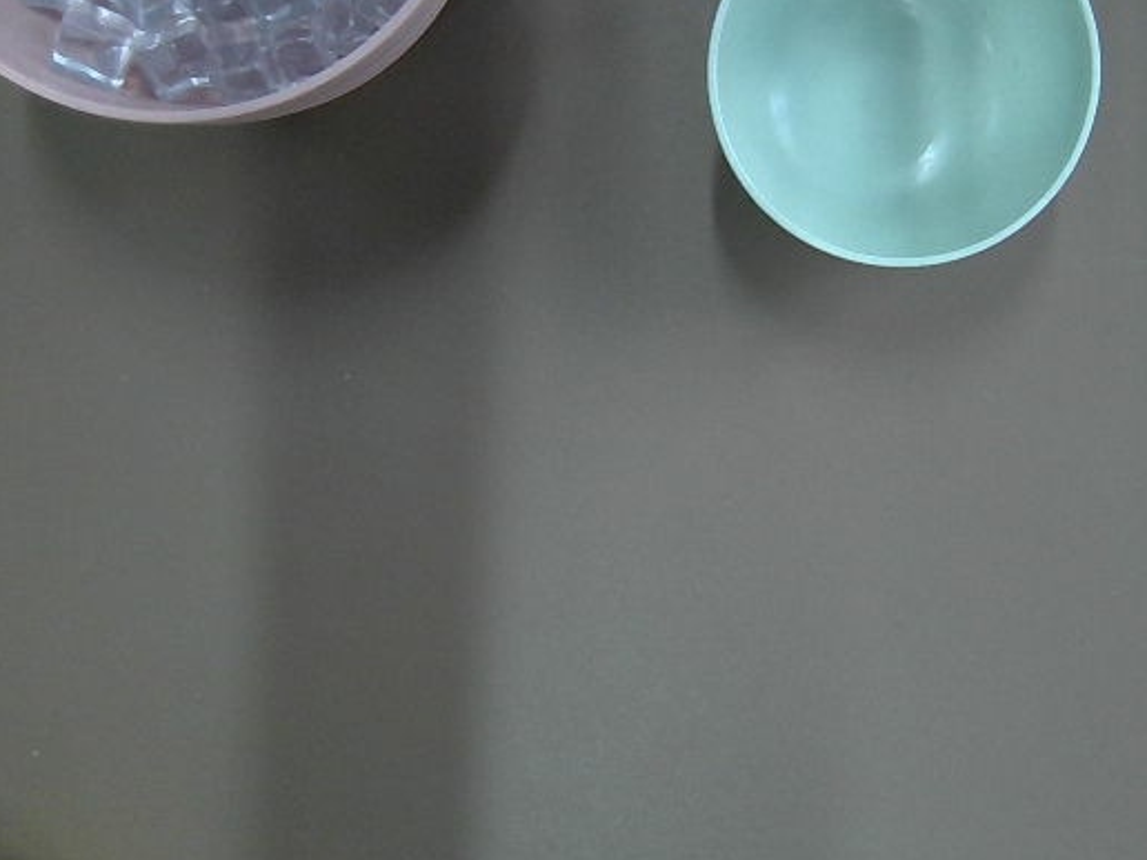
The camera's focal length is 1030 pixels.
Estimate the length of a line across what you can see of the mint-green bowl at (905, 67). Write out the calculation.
True span ≈ 13.6 cm
Opposite edges: (707, 71), (1101, 71)
Span in pixels = 1101 - 707 = 394 px
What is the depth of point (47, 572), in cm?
41.4
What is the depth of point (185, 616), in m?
0.415
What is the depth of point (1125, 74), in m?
0.411
